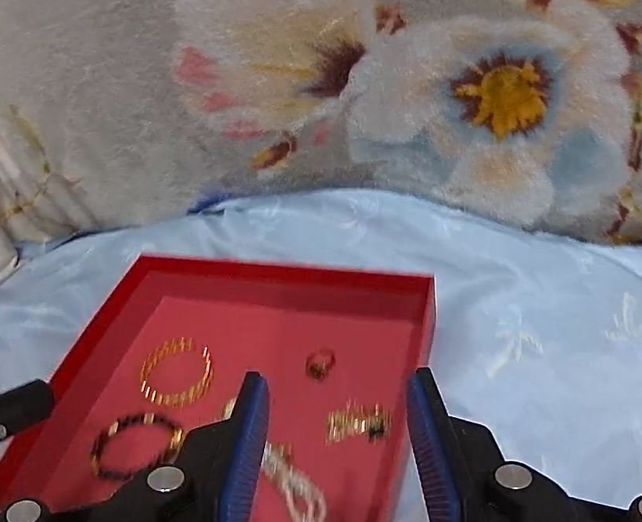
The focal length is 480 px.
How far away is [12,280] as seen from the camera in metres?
0.48

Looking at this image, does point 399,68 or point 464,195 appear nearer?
point 399,68

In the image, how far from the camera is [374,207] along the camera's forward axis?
391mm

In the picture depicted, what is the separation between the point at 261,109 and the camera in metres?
0.37

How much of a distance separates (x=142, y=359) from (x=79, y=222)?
0.27m

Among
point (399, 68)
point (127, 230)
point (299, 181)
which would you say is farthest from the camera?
point (127, 230)

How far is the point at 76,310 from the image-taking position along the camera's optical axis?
424 millimetres

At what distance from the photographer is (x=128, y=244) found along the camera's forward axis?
478 millimetres

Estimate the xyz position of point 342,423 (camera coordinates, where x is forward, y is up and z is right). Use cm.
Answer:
(29.2, -10.2, 1.3)

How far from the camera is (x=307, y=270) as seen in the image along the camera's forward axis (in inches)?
13.37

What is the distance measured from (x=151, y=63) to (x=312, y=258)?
213mm

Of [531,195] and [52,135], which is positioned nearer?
[531,195]

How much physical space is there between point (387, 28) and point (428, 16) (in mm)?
30

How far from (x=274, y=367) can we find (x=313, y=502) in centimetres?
11.0

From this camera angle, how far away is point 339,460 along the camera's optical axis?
0.27 meters

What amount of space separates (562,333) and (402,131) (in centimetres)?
18.8

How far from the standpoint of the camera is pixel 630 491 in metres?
0.21

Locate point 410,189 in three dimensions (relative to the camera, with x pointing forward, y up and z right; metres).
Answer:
(0.394, 0.059, 0.073)

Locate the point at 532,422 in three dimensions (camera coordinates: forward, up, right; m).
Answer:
(0.269, -0.100, 0.130)

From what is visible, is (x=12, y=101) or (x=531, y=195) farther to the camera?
(x=12, y=101)

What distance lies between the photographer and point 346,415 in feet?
0.97

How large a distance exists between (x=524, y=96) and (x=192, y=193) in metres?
0.33

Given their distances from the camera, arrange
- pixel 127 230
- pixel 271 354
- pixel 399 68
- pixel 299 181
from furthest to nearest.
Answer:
pixel 127 230 > pixel 299 181 > pixel 271 354 > pixel 399 68
